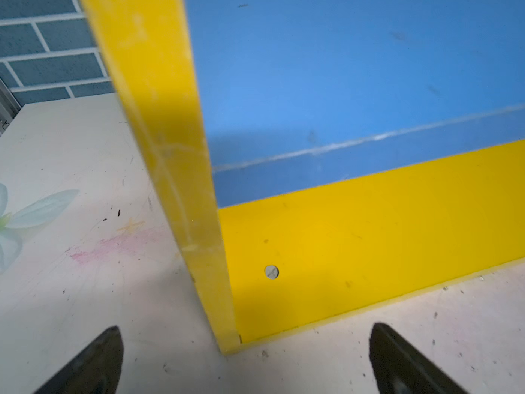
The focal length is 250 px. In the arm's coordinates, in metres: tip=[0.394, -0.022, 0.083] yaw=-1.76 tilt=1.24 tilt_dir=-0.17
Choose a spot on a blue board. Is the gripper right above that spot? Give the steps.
Blue board: pixel (380, 63)
Spot straight below the gripper: (246, 380)
Gap right in the picture ≈ 0.047 m
Gap up in the picture ≈ 0.056 m
Picture right, in the arm's axes = (cos(yaw), sin(yaw)) = (cos(-1.76), sin(-1.76)) = (-0.188, -0.982)
Picture up, in the arm's axes = (-sin(yaw), cos(yaw)) = (0.982, -0.188)
Move = gap right * picture right + gap up * picture up = 0.047 * (-0.188, -0.982) + 0.056 * (0.982, -0.188) = (0.046, -0.057) m
Goal = tip + move = (0.394, -0.022) + (0.046, -0.057) = (0.440, -0.079) m
Distance to move = sqrt(0.046^2 + (-0.057)^2) = 0.073 m
Lined up (within 0.02 m)? 0.073 >= 0.02, so no
